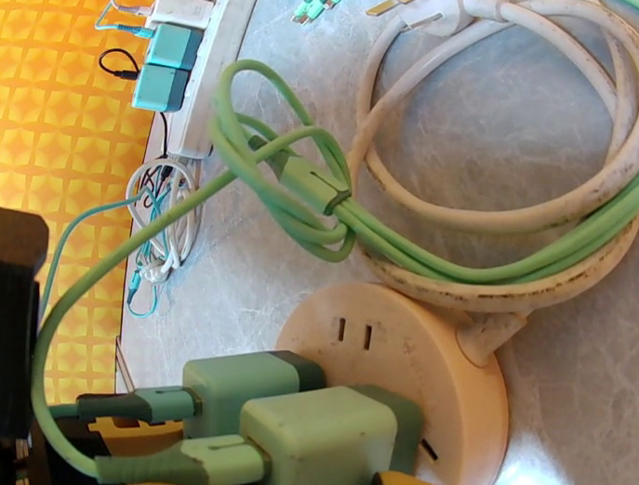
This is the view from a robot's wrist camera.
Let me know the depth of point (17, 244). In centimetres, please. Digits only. 6.0
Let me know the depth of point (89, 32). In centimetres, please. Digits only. 52.2
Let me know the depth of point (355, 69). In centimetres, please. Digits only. 18.7
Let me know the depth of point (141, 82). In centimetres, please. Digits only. 30.1
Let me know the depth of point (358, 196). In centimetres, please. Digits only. 17.4
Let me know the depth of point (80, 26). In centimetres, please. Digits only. 50.6
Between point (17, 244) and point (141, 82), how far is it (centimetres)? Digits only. 29.9
